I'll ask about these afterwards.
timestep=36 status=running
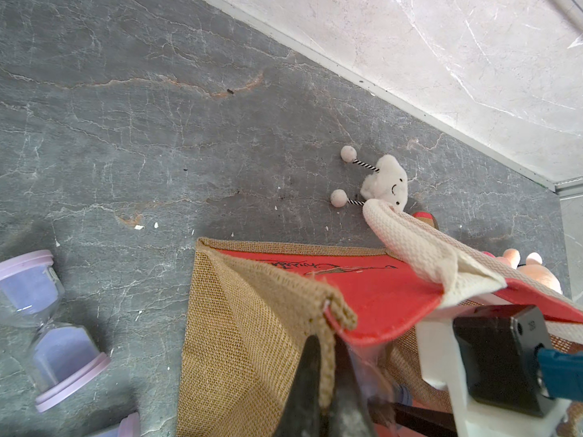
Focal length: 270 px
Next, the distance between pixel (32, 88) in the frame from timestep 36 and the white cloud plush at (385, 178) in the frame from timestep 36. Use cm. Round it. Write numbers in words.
thirty-seven centimetres
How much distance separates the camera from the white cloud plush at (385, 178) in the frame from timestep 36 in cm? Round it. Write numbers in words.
thirty-four centimetres
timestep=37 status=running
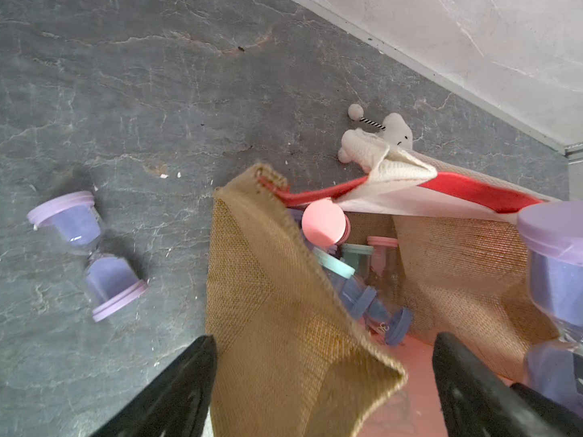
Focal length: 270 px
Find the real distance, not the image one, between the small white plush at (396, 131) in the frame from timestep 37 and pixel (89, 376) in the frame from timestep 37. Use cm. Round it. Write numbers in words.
forty-two centimetres
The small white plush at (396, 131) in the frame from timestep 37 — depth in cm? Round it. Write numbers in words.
thirty-six centimetres
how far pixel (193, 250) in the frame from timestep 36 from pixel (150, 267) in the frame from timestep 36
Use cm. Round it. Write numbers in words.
four centimetres
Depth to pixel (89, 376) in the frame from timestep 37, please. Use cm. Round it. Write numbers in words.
twenty-eight centimetres
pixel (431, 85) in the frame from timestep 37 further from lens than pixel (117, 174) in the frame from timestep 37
yes
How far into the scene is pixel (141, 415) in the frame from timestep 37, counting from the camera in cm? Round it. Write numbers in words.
seven centimetres
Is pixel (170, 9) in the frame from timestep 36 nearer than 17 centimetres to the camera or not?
no
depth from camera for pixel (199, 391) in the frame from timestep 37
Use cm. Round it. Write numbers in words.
nine centimetres
